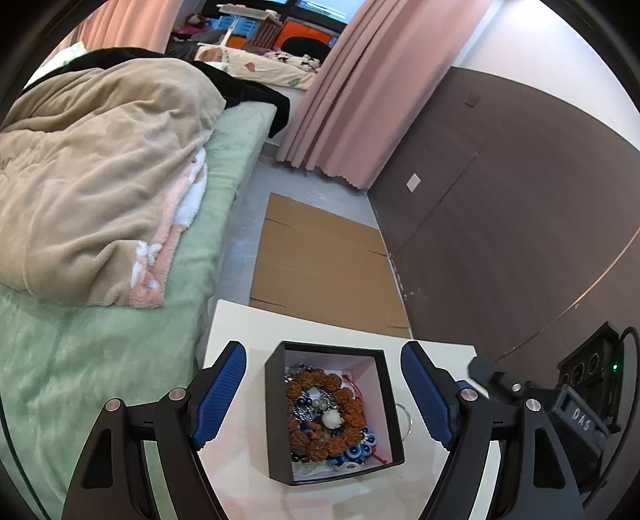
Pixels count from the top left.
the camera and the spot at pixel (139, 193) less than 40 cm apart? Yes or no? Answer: Yes
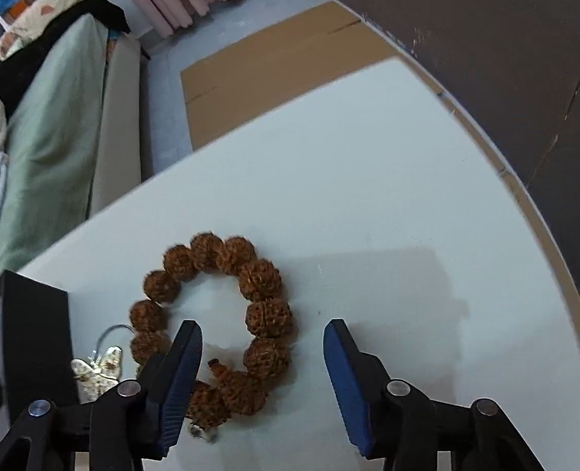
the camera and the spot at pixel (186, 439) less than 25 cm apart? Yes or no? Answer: Yes
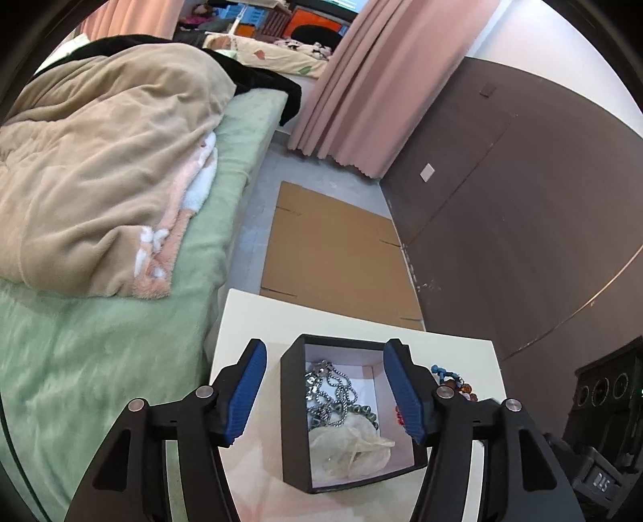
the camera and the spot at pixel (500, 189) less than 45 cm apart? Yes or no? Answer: No
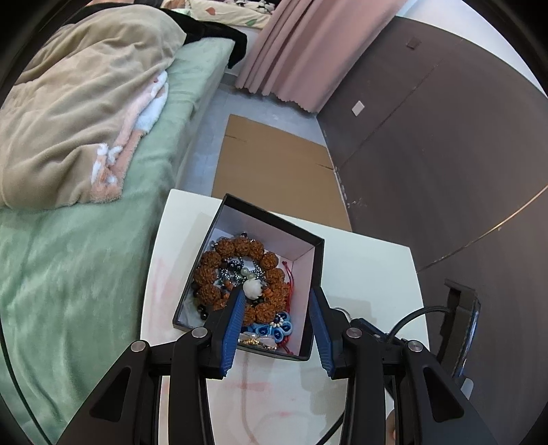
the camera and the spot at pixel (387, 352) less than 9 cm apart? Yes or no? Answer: Yes
